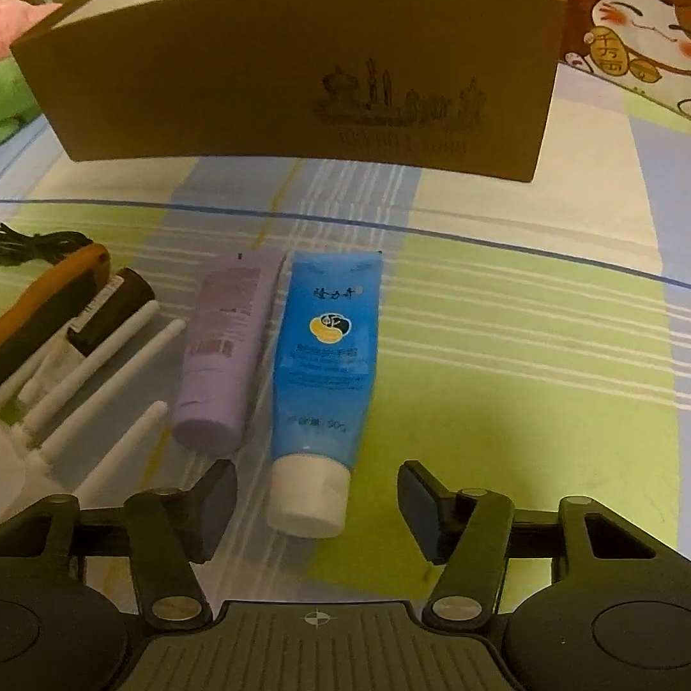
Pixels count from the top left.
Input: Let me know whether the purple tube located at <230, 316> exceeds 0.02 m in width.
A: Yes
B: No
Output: A
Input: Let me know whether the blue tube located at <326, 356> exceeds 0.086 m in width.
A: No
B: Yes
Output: A
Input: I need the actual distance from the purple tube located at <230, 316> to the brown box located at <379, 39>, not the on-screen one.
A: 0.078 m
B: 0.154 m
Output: B
